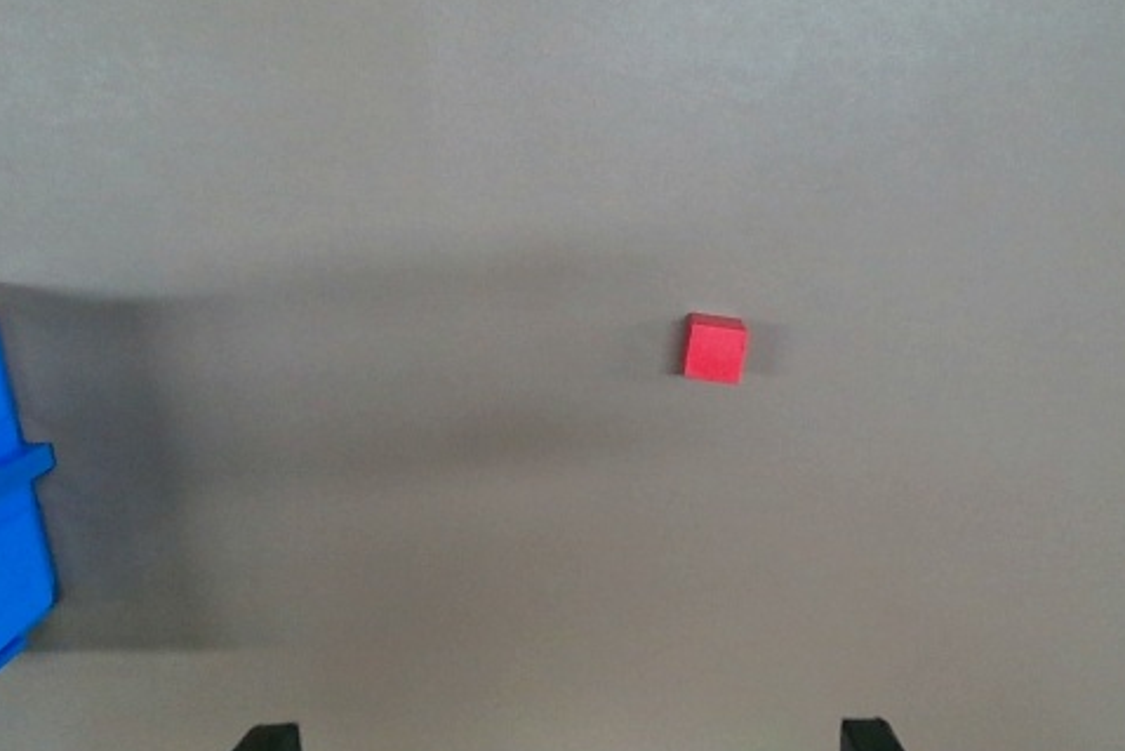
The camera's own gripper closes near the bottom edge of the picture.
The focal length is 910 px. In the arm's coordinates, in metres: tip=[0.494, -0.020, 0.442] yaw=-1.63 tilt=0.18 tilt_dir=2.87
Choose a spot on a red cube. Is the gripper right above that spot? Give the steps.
Red cube: pixel (714, 347)
Where the gripper would land: (636, 293)
Error right in the image ≈ 0.050 m
Error up in the image ≈ -0.028 m
Image right, in the arm's axes = (cos(yaw), sin(yaw)) = (cos(-1.63), sin(-1.63)) = (-0.059, -0.998)
Image up, in the arm's axes = (-sin(yaw), cos(yaw)) = (0.998, -0.059)
Move = error right × image right + error up × image up = 0.050 × (-0.059, -0.998) + (-0.028) × (0.998, -0.059) = (-0.031, -0.048) m
New position = tip + move = (0.494, -0.020) + (-0.031, -0.048) = (0.463, -0.068) m
Length of the move = √((-0.031)² + (-0.048)²) = 0.057 m
Lined up (within 0.02 m)? 0.057 ≥ 0.02, so no
